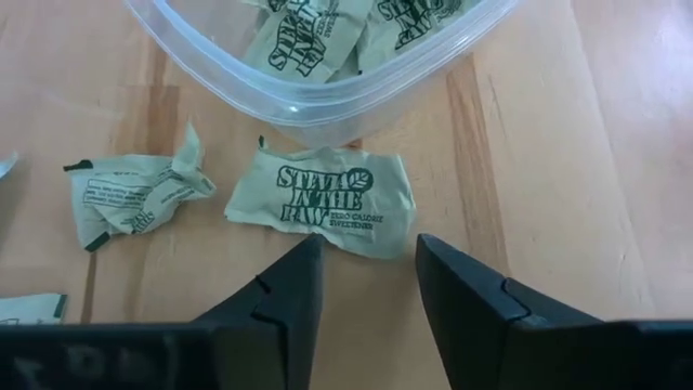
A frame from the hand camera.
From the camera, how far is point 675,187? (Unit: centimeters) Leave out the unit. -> 11.8
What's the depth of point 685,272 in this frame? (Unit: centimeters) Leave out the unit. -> 11.0
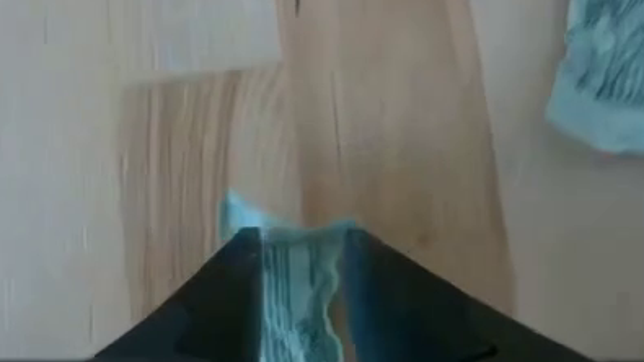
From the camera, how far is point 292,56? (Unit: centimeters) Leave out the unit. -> 12.2
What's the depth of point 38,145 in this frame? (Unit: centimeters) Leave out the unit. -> 12.3
